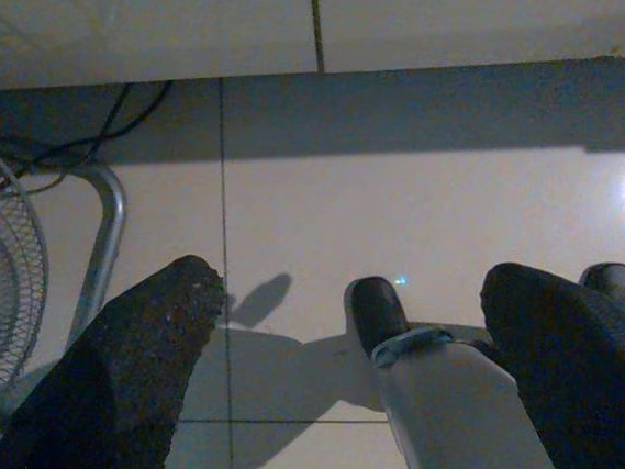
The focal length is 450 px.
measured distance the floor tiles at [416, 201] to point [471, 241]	0.093 m
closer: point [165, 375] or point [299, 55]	Point [165, 375]
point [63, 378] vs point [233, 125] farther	Point [233, 125]
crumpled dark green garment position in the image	Crumpled dark green garment not visible
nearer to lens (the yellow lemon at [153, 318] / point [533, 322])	Not found
